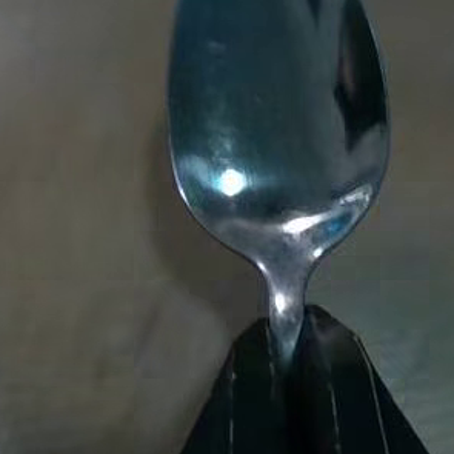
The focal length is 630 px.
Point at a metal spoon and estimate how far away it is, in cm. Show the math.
Pixel: (274, 85)
Edge pixels: (170, 140), (387, 120)
Size in pixels = sqrt((387 - 170)^2 + (140 - 120)^2) = 218 px
Actual size: about 3.8 cm
Depth = focal length * actual size / size in pixels = 630 * 3.8 / 218 = 11.0 cm
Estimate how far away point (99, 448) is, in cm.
11.9
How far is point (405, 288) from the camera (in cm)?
13.1
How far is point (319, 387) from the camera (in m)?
0.081
